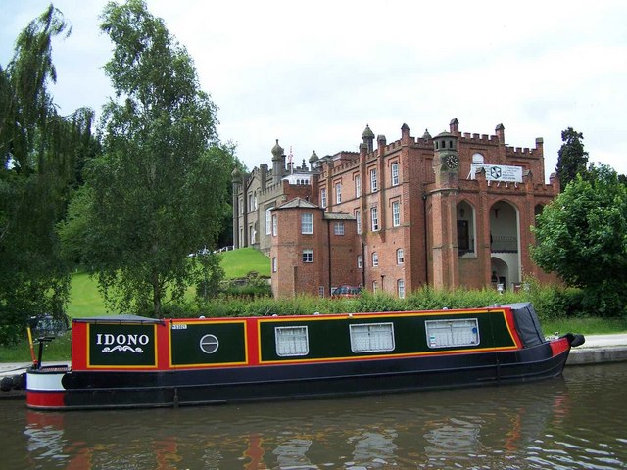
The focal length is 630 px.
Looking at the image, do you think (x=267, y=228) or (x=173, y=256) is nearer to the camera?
(x=173, y=256)

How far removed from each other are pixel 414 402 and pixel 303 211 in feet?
108

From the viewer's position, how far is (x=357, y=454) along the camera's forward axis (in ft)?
34.2

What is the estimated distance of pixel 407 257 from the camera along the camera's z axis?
44375 millimetres

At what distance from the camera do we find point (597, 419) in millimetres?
12461

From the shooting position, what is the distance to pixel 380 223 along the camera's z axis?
157 feet

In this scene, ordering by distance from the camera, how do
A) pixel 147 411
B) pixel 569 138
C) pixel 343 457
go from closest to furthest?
pixel 343 457, pixel 147 411, pixel 569 138

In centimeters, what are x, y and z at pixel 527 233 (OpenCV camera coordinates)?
(1510, -10, 4469)

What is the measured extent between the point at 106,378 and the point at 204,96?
13091 millimetres

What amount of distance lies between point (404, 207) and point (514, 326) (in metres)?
27.9

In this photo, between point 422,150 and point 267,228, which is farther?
point 267,228

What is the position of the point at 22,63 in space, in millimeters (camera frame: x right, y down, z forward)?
(-9366, -5525, 20359)

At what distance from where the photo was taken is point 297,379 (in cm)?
1511

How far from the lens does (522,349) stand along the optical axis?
17.0 metres

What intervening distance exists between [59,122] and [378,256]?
99.8 ft

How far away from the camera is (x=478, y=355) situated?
1658 cm

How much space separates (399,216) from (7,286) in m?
30.3

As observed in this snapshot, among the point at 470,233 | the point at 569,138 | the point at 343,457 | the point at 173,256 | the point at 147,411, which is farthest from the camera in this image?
the point at 569,138

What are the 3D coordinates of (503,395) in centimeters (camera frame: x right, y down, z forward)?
(458, 387, 1530)

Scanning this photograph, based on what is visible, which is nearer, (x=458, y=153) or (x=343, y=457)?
(x=343, y=457)

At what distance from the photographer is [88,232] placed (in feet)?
74.9

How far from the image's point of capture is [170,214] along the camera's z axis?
72.8 ft

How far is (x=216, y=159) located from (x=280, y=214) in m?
24.1
